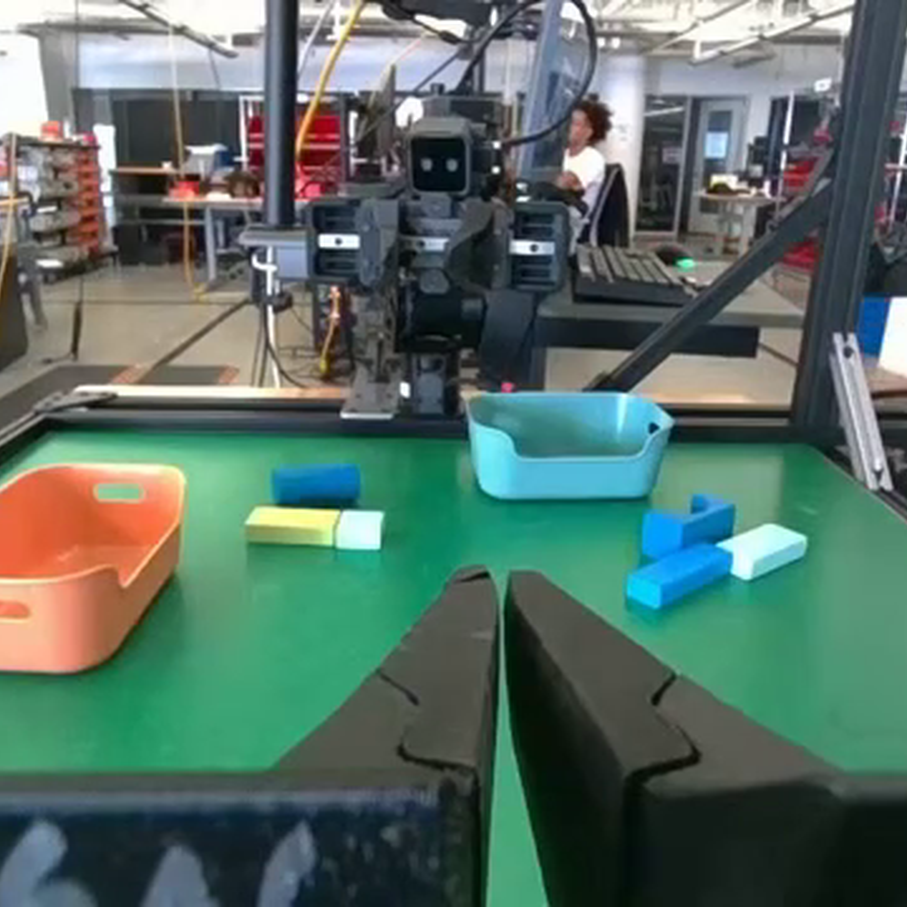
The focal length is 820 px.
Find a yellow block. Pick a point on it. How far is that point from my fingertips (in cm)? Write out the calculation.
Where the fingertips would meet: pixel (503, 603), depth: about 11.0 cm
Yellow block: pixel (278, 525), depth: about 58.5 cm
Forward = object depth - fingertip depth = 58.5 - 11.0 = 47.5 cm
Right of the fingertips: about -11.7 cm
Down from the fingertips: about 2.7 cm
Total distance = sqrt(forward^2 + right^2 + down^2) = sqrt(47.5^2 + (-11.7)^2 + 2.7^2) = 49.0 cm
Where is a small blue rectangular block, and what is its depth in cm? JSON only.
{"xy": [663, 525], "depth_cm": 58.8}
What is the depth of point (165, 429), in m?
0.795
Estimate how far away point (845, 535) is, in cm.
61.4
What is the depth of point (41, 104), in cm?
464.2
